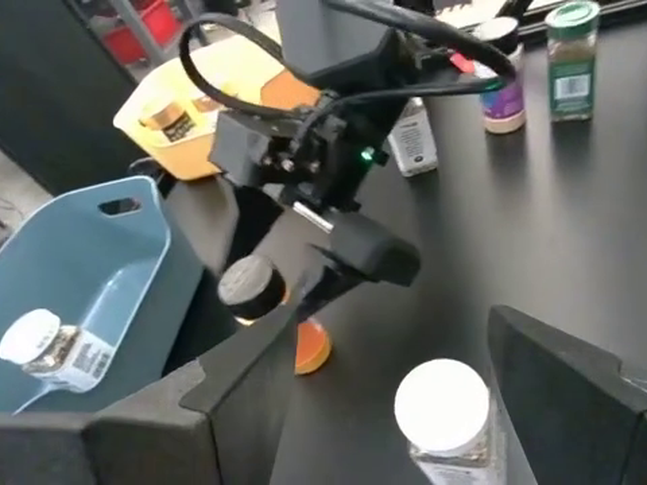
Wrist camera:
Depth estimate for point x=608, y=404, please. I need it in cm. 6.0 cm.
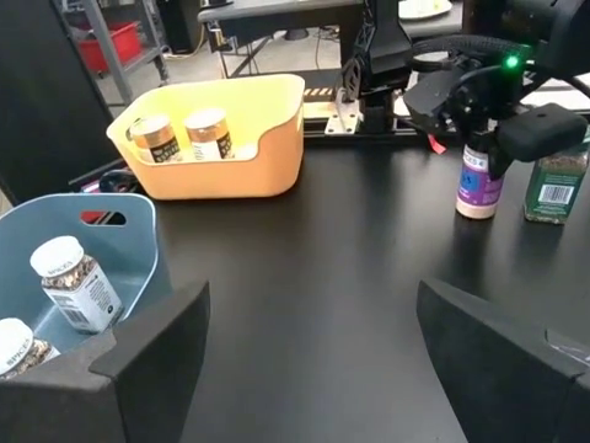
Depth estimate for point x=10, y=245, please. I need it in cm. 41.9 cm.
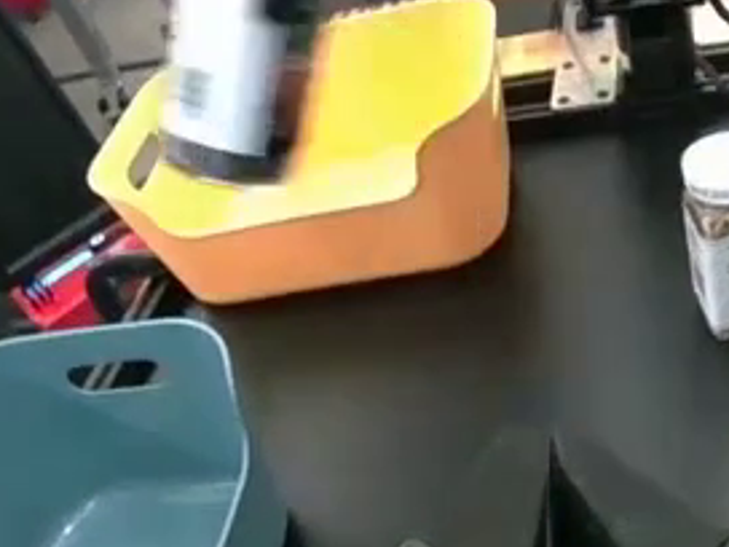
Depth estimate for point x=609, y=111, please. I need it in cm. 65.5 cm.
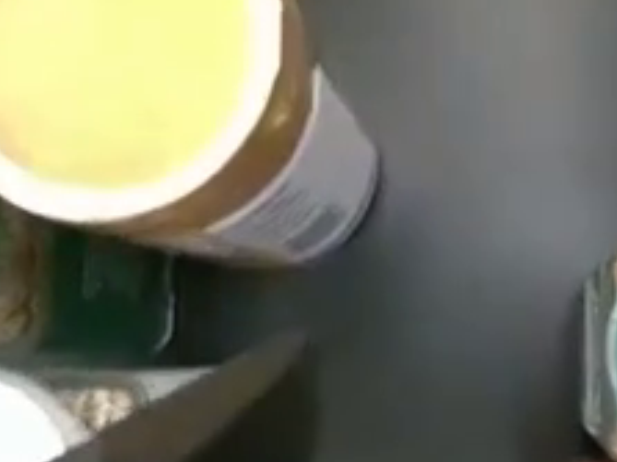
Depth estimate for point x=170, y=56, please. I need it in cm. 15.7 cm.
